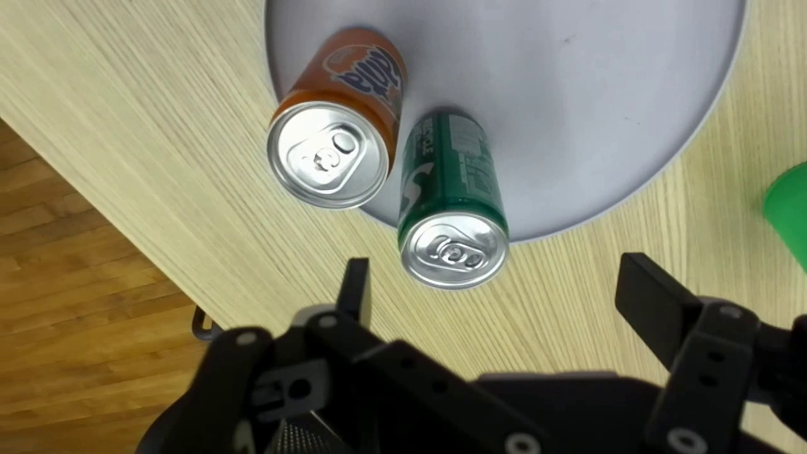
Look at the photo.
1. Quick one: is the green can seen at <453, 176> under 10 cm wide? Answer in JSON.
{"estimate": true}
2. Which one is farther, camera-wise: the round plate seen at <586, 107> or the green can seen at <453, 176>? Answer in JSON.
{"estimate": "round plate"}
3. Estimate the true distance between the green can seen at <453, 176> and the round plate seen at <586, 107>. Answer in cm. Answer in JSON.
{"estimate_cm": 11.7}
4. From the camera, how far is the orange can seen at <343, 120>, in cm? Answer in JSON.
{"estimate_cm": 19.0}
